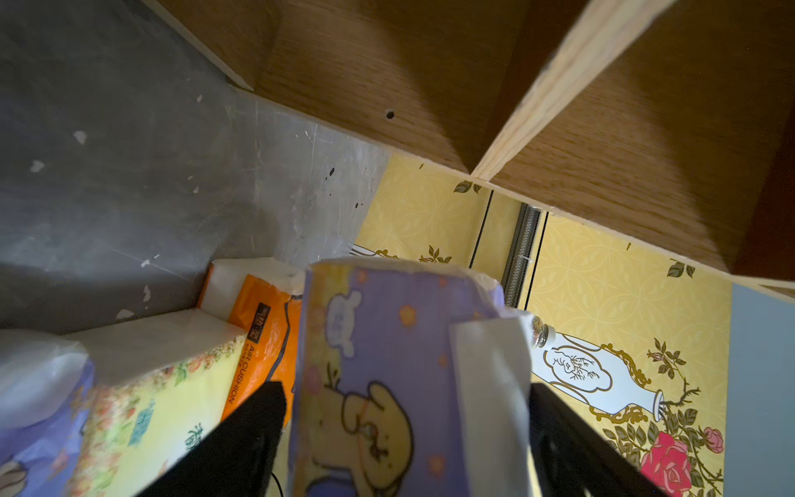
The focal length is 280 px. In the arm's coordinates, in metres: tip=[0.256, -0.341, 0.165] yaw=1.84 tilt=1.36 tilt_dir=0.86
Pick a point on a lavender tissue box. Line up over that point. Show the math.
Lavender tissue box: pixel (387, 387)
Where the gripper would land: (6, 229)
Gap right in the picture ≈ 0.007 m
Gap up in the picture ≈ 0.019 m (measured parallel to the ground, though from here the point appears below the landing spot)
Picture right, in the arm's axes = (cos(yaw), sin(yaw)) = (cos(1.84), sin(1.84)) = (-0.266, 0.964)
Picture up, in the arm's axes = (-sin(yaw), cos(yaw)) = (-0.964, -0.266)
Move = gap right × picture right + gap up × picture up = 0.007 × (-0.266, 0.964) + 0.019 × (-0.964, -0.266) = (-0.020, 0.002) m
New position = tip + move = (0.256, -0.341) + (-0.020, 0.002) = (0.236, -0.339) m
Distance to move = √((-0.020)² + 0.002²) = 0.02010 m
Lined up to begin with (within 0.02 m)? 0.02010 ≥ 0.02, so no
